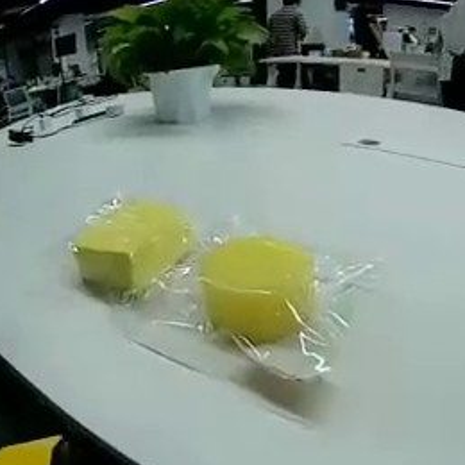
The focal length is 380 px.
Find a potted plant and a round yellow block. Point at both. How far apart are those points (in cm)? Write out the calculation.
Potted plant: pixel (172, 43), depth ≈ 65.6 cm
Round yellow block: pixel (260, 288), depth ≈ 22.4 cm
Offset in the image plane ≈ 53.6 cm
Depth offset = 65.6 - 22.4 = 43.2 cm
Total distance = sqrt(offset in the image plane^2 + depth offset^2) = sqrt(53.6^2 + 43.2^2) = 68.8 cm
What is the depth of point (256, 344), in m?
0.24
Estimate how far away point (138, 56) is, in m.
0.67
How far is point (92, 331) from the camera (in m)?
0.25
